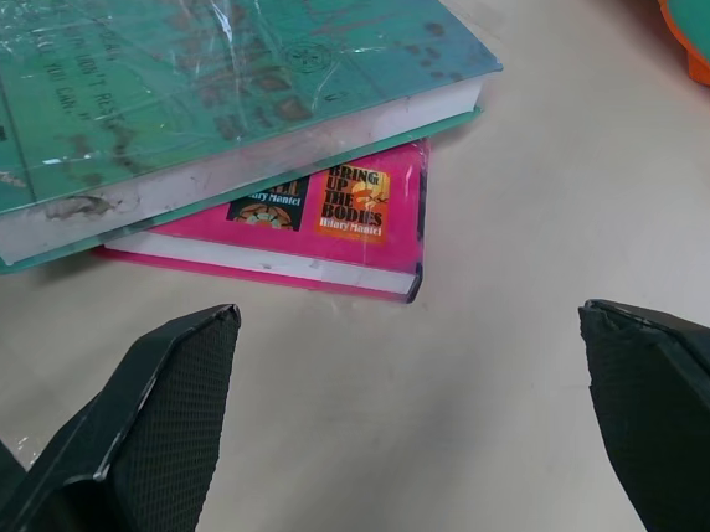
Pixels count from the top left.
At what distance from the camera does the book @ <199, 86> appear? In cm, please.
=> 19.7 cm
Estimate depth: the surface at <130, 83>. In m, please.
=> 0.193 m
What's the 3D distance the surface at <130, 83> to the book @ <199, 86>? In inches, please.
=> 1.0 in
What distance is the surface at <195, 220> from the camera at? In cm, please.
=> 19.5 cm
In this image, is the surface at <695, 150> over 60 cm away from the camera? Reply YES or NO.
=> NO
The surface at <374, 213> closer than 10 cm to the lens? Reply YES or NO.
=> NO
